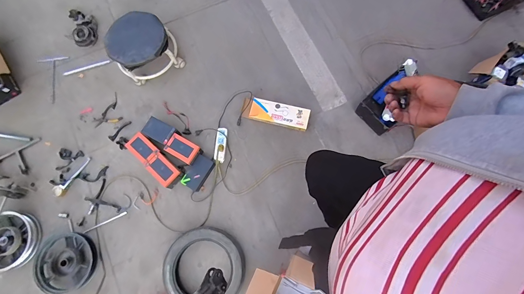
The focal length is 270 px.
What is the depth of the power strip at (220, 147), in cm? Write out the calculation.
Opposite edges: (223, 127), (219, 162)
Real size ~ 18.4 cm
Size in the image = sqrt((223 - 219)**2 + (162 - 127)**2) = 35 px
Depth = focal length * real size / size in the image = 270 * 18.4 / 35 = 141.9 cm
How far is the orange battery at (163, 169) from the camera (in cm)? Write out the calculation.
Opposite edges: (149, 156), (175, 182)
Real size ~ 18.0 cm
Size in the image = sqrt((175 - 149)**2 + (182 - 156)**2) = 37 px
Depth = focal length * real size / size in the image = 270 * 18.0 / 37 = 131.4 cm
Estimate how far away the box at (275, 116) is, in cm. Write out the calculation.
Opposite edges: (242, 106), (308, 120)
Real size ~ 36.5 cm
Size in the image = sqrt((308 - 242)**2 + (120 - 106)**2) = 67 px
Depth = focal length * real size / size in the image = 270 * 36.5 / 67 = 147.1 cm
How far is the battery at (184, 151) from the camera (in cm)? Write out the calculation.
Opposite edges: (168, 140), (195, 157)
Real size ~ 16.2 cm
Size in the image = sqrt((195 - 168)**2 + (157 - 140)**2) = 32 px
Depth = focal length * real size / size in the image = 270 * 16.2 / 32 = 136.7 cm
